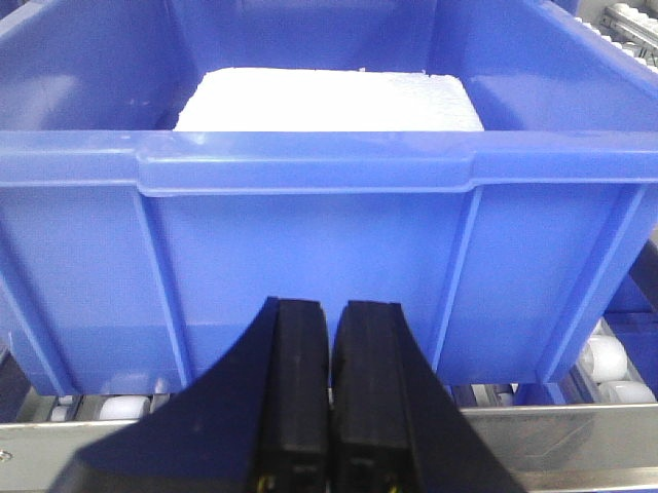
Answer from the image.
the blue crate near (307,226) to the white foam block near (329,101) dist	25 centimetres
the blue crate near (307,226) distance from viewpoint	22 centimetres
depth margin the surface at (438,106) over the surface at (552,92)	13 centimetres
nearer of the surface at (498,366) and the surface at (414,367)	The surface at (414,367)
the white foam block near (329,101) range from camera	44 centimetres
